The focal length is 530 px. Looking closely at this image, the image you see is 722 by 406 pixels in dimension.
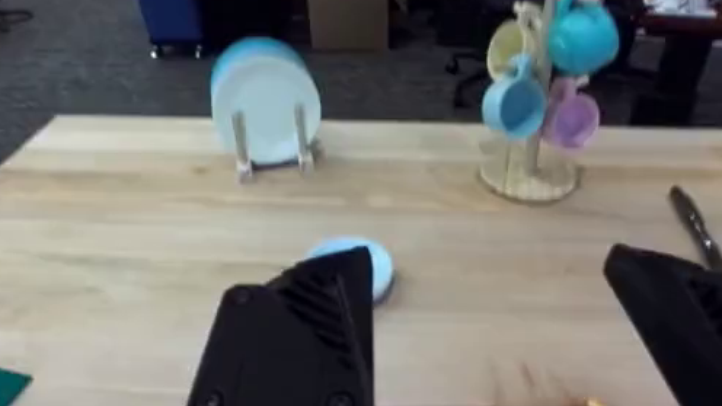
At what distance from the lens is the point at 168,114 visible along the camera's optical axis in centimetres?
263.2

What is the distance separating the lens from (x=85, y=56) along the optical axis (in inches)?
129.09

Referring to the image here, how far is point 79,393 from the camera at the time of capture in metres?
0.381

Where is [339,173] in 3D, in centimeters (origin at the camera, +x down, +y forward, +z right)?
(-3.2, 59.5, -2.3)

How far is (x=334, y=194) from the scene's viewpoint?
0.564 meters

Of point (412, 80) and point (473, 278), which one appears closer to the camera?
point (473, 278)

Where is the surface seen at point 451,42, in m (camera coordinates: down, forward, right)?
(-0.945, 3.163, 0.540)

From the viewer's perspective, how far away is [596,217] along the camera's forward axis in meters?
0.517

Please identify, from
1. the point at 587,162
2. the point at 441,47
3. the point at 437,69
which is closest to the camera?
the point at 587,162

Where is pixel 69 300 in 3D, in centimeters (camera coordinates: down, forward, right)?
(8.4, 45.5, -24.9)

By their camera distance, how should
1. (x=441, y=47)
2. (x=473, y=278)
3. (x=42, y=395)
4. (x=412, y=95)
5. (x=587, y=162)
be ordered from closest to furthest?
(x=42, y=395) → (x=473, y=278) → (x=587, y=162) → (x=412, y=95) → (x=441, y=47)

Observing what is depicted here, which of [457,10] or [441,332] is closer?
[441,332]

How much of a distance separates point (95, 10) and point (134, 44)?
2.862ft

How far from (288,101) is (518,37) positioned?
0.243 m

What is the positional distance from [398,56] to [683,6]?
1.960 meters

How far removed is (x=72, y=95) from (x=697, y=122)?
3.046 meters

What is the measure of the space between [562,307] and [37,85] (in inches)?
128.18

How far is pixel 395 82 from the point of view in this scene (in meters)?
2.831

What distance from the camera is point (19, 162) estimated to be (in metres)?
0.639

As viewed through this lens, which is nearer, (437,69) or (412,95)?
(412,95)

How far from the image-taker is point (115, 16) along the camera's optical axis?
3848 mm

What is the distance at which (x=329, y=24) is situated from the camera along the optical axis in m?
3.153

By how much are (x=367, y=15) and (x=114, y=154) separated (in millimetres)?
2679
